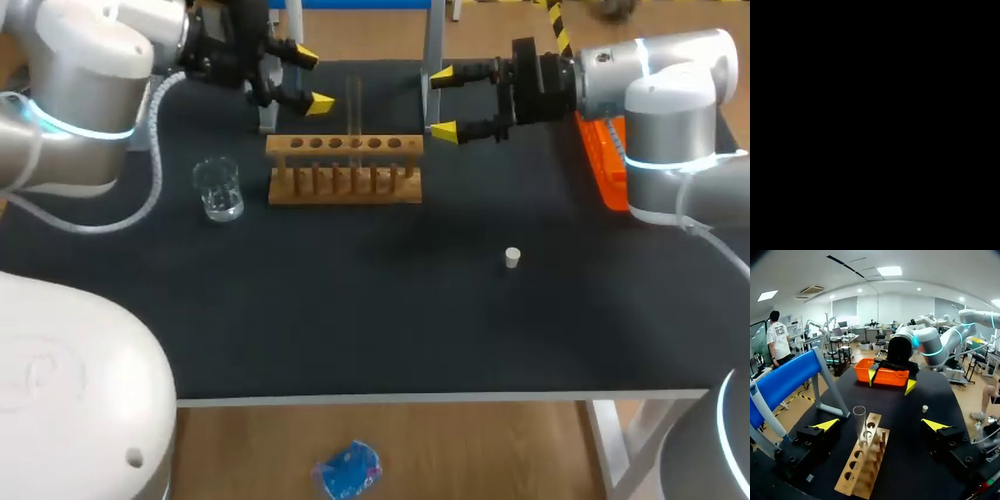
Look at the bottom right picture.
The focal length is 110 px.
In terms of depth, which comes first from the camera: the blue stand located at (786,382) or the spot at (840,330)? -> The blue stand located at (786,382).
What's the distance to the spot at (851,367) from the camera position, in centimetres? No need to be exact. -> Roughly 79 centimetres.
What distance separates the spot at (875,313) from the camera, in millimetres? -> Roughly 4682 millimetres.
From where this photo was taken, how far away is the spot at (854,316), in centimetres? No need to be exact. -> Roughly 503 centimetres.
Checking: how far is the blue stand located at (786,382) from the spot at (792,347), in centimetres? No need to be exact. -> Roughly 441 centimetres.
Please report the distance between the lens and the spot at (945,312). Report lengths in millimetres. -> Roughly 3750 millimetres.
